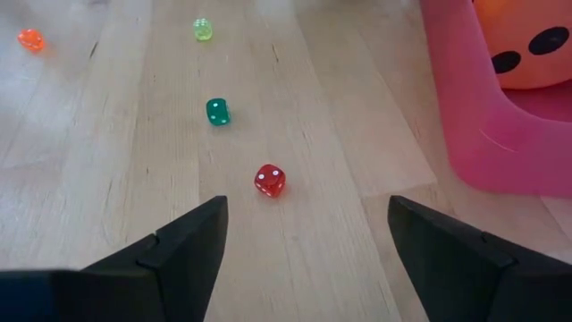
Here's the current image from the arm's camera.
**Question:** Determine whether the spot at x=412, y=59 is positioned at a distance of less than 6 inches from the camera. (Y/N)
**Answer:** N.

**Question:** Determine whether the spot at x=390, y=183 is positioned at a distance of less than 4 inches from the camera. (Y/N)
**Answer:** N.

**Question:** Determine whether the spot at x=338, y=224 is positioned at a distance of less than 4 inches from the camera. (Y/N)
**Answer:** N.

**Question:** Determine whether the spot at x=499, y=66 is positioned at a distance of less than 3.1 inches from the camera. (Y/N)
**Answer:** N.

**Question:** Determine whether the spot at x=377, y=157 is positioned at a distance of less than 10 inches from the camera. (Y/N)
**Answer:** Y.

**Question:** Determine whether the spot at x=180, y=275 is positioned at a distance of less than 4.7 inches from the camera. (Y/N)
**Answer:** Y.

